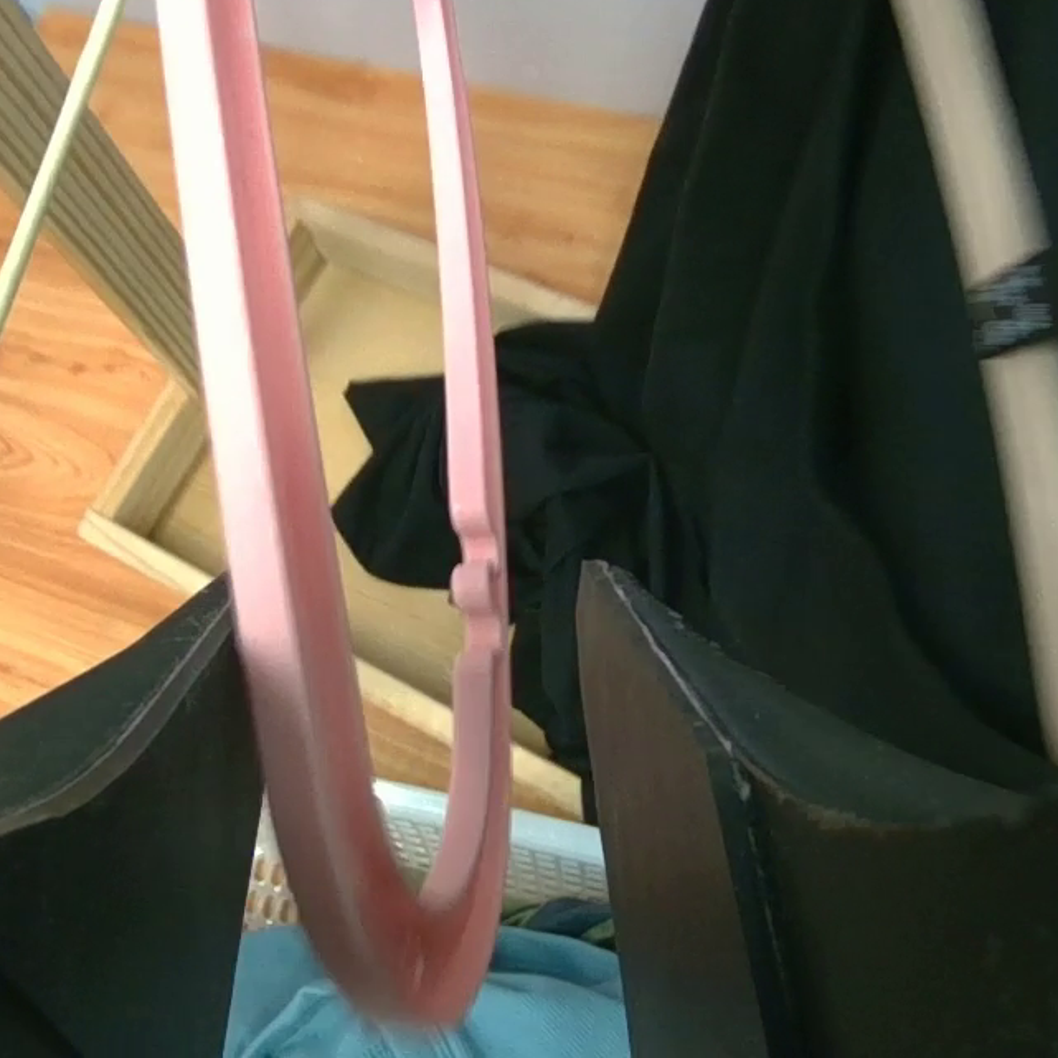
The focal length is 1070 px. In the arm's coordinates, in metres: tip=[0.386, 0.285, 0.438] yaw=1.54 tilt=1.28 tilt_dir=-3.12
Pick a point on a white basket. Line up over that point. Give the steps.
White basket: at (555, 849)
Spot straight below the gripper: (424, 582)
Gap right in the image: about -0.008 m, after correcting for the viewing angle (in raw pixels, the point is right of the landing spot)
Gap up in the image: about -0.020 m
Image right, in the arm's axes = (cos(yaw), sin(yaw)) = (cos(1.54), sin(1.54)) = (0.031, 1.000)
Image up, in the arm's axes = (-sin(yaw), cos(yaw)) = (-1.000, 0.031)
Move = gap right * image right + gap up * image up = -0.008 * (0.031, 1.000) + (-0.020) * (-1.000, 0.031) = (0.020, -0.009) m
New position = tip + move = (0.386, 0.285) + (0.020, -0.009) = (0.406, 0.276) m
Distance to move = sqrt(0.020^2 + (-0.009)^2) = 0.022 m
Lined up before moving (within 0.02 m)? 0.022 >= 0.02, so no
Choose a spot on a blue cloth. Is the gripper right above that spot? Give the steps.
Blue cloth: at (548, 1010)
Spot straight below the gripper: (424, 582)
Gap right in the image: about -0.012 m, after correcting for the viewing angle (in raw pixels, the point is right of the landing spot)
Gap up in the image: about -0.077 m
Image right, in the arm's axes = (cos(yaw), sin(yaw)) = (cos(1.54), sin(1.54)) = (0.031, 1.000)
Image up, in the arm's axes = (-sin(yaw), cos(yaw)) = (-1.000, 0.031)
Move = gap right * image right + gap up * image up = -0.012 * (0.031, 1.000) + (-0.077) * (-1.000, 0.031) = (0.077, -0.014) m
New position = tip + move = (0.386, 0.285) + (0.077, -0.014) = (0.463, 0.271) m
Distance to move = sqrt(0.077^2 + (-0.014)^2) = 0.078 m
Lined up (within 0.02 m)? 0.078 >= 0.02, so no
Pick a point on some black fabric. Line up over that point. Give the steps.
Black fabric: at (746, 433)
Spot straight below the gripper: (424, 582)
Gap right in the image: about 0.072 m
Gap up in the image: about 0.108 m
Image right, in the arm's axes = (cos(yaw), sin(yaw)) = (cos(1.54), sin(1.54)) = (0.031, 1.000)
Image up, in the arm's axes = (-sin(yaw), cos(yaw)) = (-1.000, 0.031)
Move = gap right * image right + gap up * image up = 0.072 * (0.031, 1.000) + 0.108 * (-1.000, 0.031) = (-0.106, 0.075) m
New position = tip + move = (0.386, 0.285) + (-0.106, 0.075) = (0.280, 0.360) m
Distance to move = sqrt((-0.106)^2 + 0.075^2) = 0.130 m
Lined up before moving (within 0.02 m)? 0.130 >= 0.02, so no
